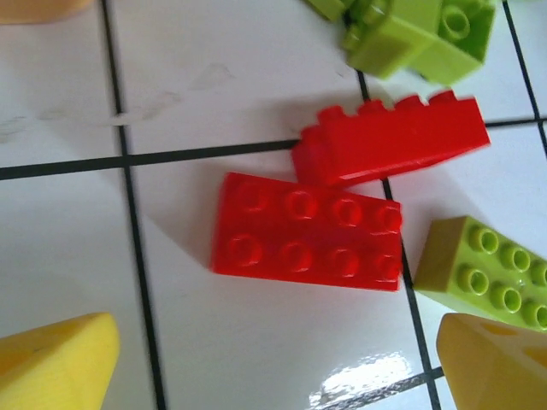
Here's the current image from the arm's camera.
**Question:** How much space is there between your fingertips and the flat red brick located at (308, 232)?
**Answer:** approx 3.1 cm

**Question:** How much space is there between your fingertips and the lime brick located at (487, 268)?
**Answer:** approx 8.7 cm

